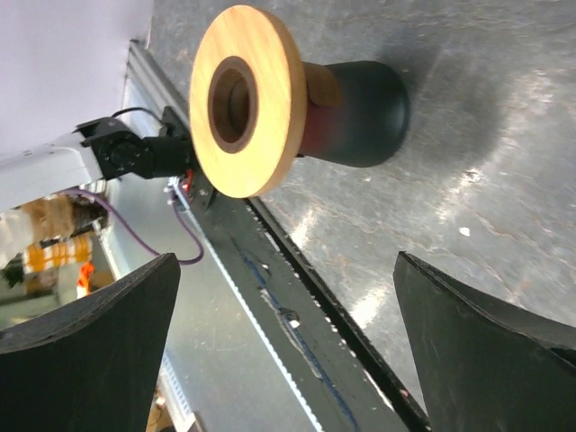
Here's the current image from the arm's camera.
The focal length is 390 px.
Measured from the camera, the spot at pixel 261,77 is 0.225 meters away.
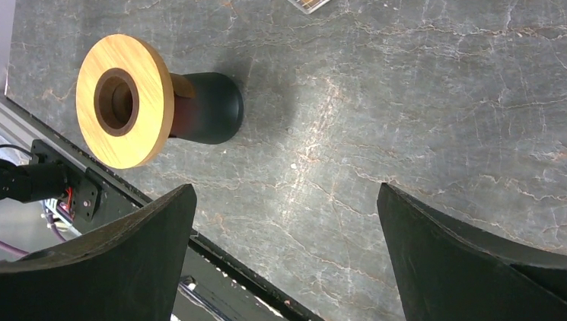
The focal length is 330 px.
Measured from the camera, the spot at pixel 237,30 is 0.397 meters away.
